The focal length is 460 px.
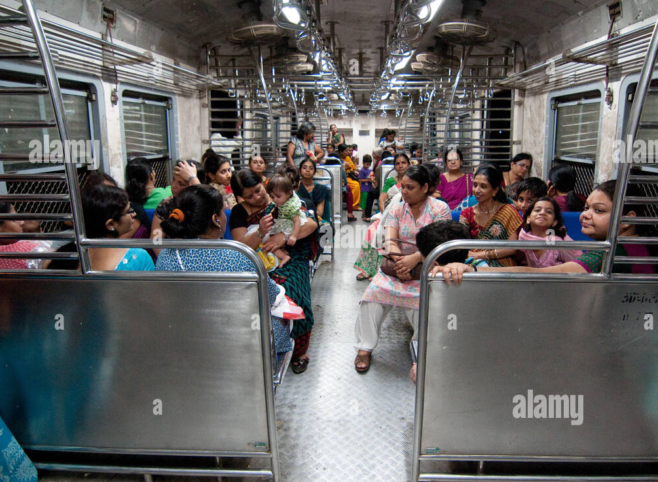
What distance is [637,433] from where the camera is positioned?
1931 millimetres

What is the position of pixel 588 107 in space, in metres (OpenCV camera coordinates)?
(2.98, -1.53, 5.26)

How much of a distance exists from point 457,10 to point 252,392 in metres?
5.66

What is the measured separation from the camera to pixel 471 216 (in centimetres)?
363

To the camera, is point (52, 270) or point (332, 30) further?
point (332, 30)

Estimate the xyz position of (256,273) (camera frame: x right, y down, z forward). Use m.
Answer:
(-0.29, 0.14, 1.91)

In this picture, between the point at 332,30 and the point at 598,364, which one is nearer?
the point at 598,364

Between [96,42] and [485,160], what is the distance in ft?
16.9

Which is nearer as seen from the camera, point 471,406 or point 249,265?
point 471,406

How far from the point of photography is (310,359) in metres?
3.49

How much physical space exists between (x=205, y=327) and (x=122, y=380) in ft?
1.52

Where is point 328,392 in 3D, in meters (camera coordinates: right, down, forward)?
(0.00, 1.00, 3.02)

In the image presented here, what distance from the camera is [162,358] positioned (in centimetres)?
201

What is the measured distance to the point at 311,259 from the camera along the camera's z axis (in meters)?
4.01

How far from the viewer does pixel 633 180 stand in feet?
5.63

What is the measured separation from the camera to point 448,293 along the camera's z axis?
6.16 feet

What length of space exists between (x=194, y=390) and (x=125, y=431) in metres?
0.40

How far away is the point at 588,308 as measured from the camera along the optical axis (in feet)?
6.09

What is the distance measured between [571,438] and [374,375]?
148cm

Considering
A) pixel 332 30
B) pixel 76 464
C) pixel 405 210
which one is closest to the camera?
pixel 76 464

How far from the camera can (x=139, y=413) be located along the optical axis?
6.80ft

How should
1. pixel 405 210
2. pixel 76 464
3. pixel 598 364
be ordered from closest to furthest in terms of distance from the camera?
pixel 598 364 → pixel 76 464 → pixel 405 210

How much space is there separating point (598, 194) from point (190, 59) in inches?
239
